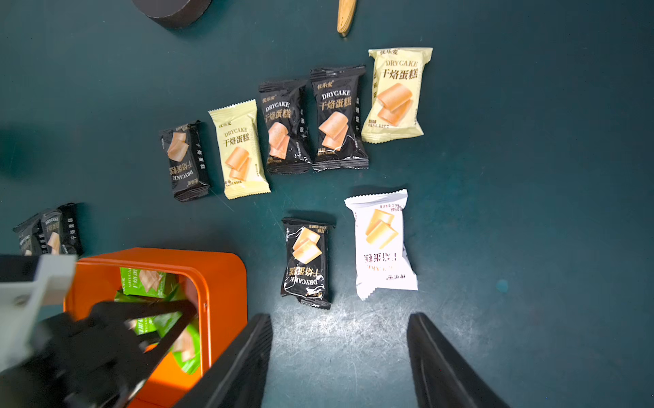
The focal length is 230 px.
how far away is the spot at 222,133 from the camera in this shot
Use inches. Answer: approximately 9.8 in
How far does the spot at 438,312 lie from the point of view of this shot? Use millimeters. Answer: approximately 207 mm
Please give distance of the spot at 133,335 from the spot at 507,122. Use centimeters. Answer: approximately 34.4 cm
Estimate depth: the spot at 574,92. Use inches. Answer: approximately 7.2 in
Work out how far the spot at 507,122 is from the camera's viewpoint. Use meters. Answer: approximately 0.193 m
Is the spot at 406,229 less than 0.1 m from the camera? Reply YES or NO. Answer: NO
